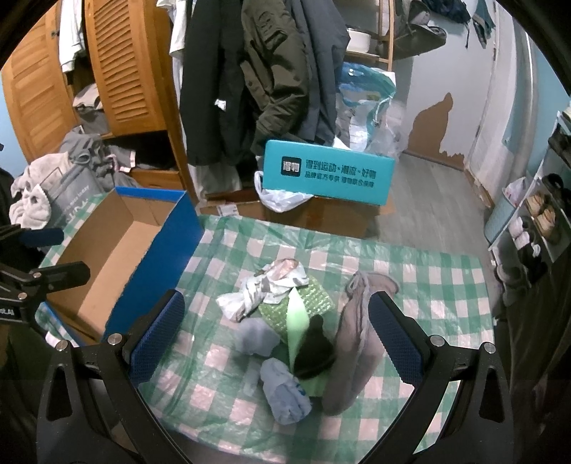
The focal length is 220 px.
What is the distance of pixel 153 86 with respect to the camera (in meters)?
0.568

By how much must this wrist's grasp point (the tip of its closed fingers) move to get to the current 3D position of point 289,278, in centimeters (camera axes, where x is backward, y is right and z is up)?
(-19.3, 1.8, -3.5)

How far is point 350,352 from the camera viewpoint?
22.2 cm

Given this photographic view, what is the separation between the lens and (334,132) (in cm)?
49.7

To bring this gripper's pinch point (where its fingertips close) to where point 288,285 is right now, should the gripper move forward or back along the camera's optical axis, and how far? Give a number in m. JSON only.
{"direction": "forward", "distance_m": 0.188}

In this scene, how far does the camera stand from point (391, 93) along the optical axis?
0.388 meters

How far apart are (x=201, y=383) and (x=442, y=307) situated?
1.376 feet

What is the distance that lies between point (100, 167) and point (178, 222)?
0.878m

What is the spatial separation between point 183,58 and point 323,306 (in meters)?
0.752

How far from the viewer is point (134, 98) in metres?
0.617

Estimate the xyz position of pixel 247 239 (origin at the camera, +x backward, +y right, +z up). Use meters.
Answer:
(-0.411, -0.053, -0.017)

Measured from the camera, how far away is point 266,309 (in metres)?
0.322

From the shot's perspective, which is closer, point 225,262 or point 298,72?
point 225,262

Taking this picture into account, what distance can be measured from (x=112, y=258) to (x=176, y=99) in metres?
0.645

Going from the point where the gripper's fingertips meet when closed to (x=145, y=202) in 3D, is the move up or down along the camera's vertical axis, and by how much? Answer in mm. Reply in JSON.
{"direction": "up", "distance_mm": 96}

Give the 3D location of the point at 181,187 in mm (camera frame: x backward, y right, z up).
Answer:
(-920, -431, 194)

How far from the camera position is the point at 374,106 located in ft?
1.454

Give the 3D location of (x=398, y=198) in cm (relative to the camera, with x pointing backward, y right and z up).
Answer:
(-105.7, 66.5, 17.5)

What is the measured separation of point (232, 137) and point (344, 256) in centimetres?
46.6

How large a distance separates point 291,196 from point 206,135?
32.2 centimetres

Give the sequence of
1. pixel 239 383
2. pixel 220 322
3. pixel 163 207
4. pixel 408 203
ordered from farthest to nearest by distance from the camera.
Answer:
1. pixel 408 203
2. pixel 163 207
3. pixel 220 322
4. pixel 239 383

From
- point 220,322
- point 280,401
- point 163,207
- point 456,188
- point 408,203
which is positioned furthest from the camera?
point 456,188

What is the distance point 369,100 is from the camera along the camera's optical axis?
1.493ft

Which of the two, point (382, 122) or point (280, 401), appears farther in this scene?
point (382, 122)

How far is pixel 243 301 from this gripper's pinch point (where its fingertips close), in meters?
0.187

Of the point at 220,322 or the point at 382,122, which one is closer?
the point at 220,322

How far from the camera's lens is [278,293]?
31.4 cm
